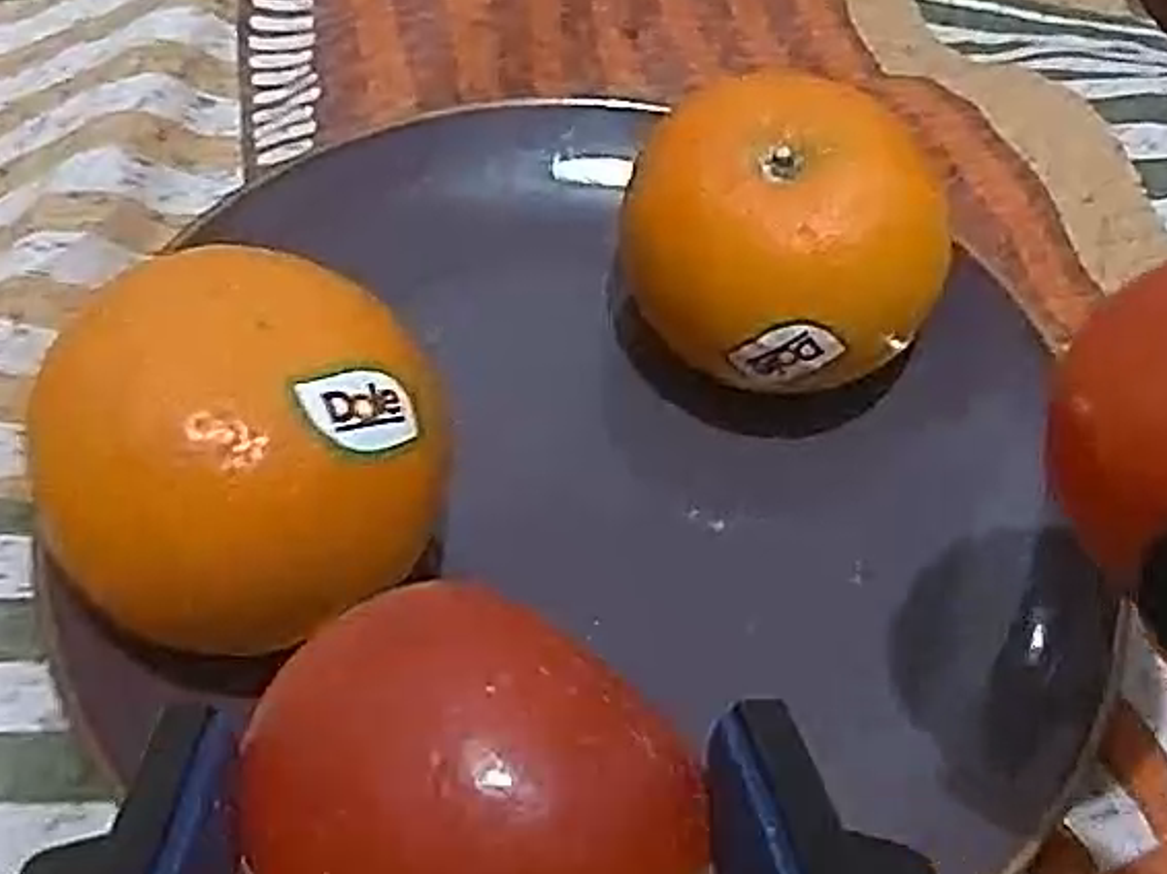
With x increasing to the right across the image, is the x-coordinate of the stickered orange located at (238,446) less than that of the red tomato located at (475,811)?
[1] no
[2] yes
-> 2
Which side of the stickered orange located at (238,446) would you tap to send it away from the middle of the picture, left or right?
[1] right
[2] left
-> 1
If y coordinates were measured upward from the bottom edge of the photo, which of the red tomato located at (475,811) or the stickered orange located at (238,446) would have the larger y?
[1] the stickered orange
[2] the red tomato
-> 1
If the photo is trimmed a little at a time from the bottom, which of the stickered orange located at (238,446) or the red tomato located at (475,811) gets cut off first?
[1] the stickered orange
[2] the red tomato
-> 2
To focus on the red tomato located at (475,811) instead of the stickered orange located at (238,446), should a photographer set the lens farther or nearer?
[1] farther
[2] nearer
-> 2
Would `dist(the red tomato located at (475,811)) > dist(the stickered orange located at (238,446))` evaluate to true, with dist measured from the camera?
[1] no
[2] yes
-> 1
